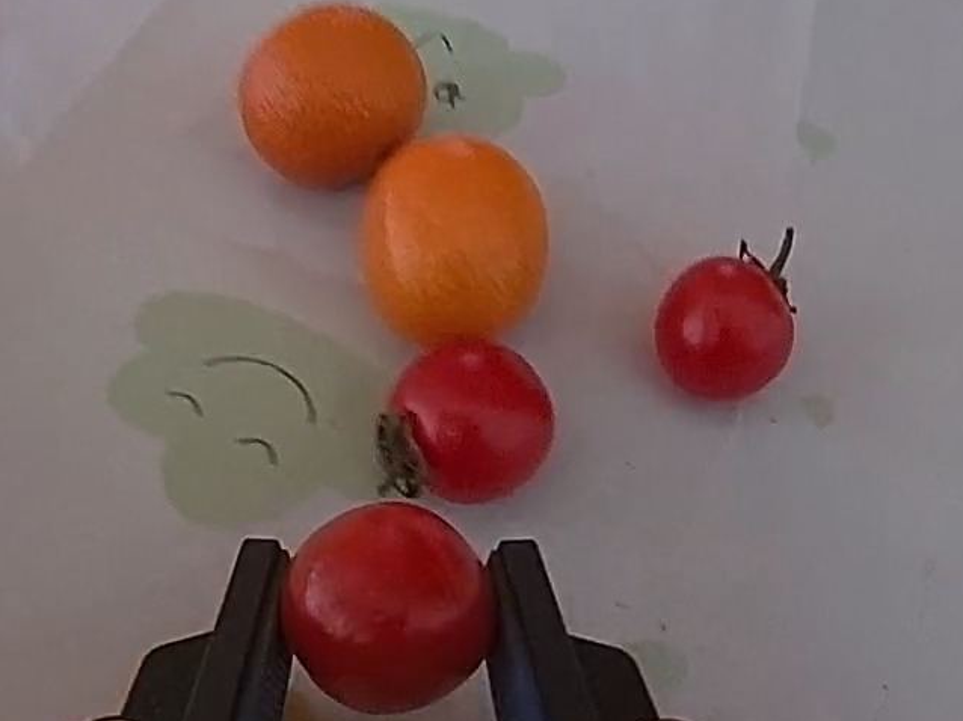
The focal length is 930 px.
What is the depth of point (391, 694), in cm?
10.5
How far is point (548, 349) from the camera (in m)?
0.177
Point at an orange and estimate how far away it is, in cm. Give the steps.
Location: (452, 237)
Opposite edges: (359, 239), (547, 239)
Apparent size = 547 - 359 = 188 px
Actual size ~ 3.4 cm
Distance from the camera = focal length * actual size / apparent size = 930 * 3.4 / 188 = 16.8 cm
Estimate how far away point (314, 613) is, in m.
0.105
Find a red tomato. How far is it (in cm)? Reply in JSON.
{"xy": [385, 598], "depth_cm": 10.4}
